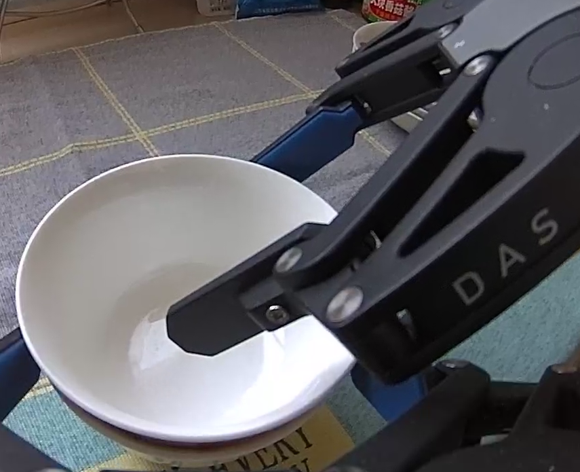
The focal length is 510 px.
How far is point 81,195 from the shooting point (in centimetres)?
17.1

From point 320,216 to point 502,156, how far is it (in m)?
0.101

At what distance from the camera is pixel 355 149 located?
0.350m

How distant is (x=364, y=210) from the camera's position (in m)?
0.097

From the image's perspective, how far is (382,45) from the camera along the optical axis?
176mm

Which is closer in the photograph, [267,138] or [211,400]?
[211,400]

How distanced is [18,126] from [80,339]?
0.223m

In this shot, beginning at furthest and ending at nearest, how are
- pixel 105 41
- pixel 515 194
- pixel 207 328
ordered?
pixel 105 41
pixel 207 328
pixel 515 194

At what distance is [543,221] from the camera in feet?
0.239

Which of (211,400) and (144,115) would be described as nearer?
(211,400)

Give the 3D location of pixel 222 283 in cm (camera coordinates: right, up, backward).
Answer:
(-1.6, -1.1, -11.9)

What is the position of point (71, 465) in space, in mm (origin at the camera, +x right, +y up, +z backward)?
(-79, -89, -165)

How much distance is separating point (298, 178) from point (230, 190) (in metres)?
0.026

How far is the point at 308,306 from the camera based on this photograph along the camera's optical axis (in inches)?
3.79

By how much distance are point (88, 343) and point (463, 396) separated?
0.119 metres

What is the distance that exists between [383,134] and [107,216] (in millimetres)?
245

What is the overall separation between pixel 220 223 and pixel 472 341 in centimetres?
14.5

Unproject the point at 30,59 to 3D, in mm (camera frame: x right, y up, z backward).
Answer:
(-220, 154, -377)

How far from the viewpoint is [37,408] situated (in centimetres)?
17.9

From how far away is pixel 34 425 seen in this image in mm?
173

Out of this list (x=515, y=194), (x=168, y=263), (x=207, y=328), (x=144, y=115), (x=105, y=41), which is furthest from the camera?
(x=105, y=41)

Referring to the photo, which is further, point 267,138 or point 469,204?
point 267,138

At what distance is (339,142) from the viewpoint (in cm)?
18.1
